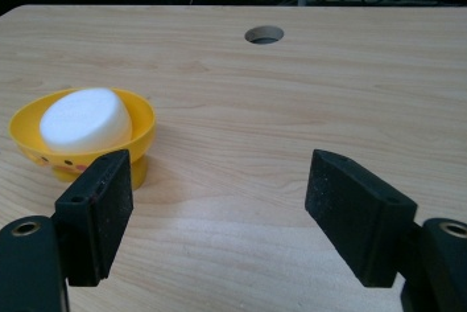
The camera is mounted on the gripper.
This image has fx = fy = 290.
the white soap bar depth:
0.202 meters
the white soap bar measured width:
0.062 meters
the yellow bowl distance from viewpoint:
0.204 meters
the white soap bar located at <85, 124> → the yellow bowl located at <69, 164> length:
0.031 meters
